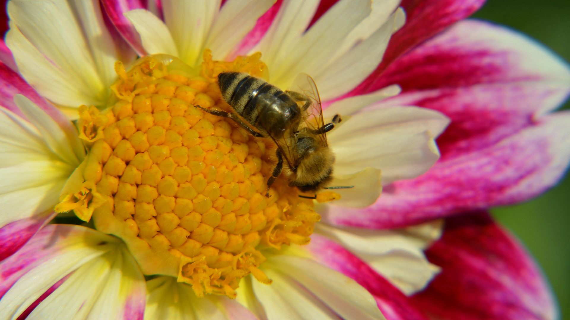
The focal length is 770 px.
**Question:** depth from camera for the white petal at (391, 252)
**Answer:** Roughly 67 mm

